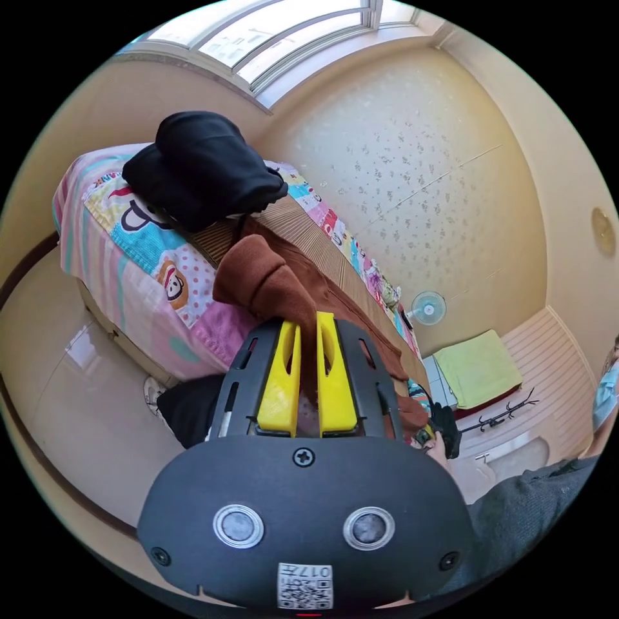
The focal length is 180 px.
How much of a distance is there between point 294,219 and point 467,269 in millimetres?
2200

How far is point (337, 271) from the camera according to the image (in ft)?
3.031

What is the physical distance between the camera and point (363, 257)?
1.755 metres

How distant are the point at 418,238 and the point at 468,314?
1427 millimetres

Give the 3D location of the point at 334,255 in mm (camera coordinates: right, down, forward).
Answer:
(138, -356, 1028)

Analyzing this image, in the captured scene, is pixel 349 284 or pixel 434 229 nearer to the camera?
pixel 349 284

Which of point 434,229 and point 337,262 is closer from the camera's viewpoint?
point 337,262

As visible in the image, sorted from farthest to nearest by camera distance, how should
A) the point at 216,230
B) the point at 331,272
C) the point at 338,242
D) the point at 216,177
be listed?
the point at 338,242 → the point at 331,272 → the point at 216,230 → the point at 216,177

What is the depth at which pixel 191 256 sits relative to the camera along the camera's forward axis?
28.9 cm

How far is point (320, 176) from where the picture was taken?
1497 millimetres

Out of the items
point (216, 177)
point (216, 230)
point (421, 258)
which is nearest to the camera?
point (216, 177)

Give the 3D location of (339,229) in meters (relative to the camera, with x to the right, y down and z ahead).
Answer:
(0.250, -0.765, 1.508)

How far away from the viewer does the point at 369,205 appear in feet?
5.207

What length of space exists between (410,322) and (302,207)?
5.686 feet

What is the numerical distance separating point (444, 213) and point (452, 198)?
194 mm

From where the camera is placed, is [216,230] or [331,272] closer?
[216,230]

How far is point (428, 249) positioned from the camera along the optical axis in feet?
5.609

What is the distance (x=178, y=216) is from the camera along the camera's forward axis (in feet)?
0.818

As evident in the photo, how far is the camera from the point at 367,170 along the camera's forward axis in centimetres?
137.8

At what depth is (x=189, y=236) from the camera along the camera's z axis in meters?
0.304

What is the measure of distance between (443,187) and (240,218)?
201.8cm

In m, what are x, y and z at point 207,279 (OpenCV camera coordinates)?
(-0.191, -0.067, 0.299)

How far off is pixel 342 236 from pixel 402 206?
761 millimetres
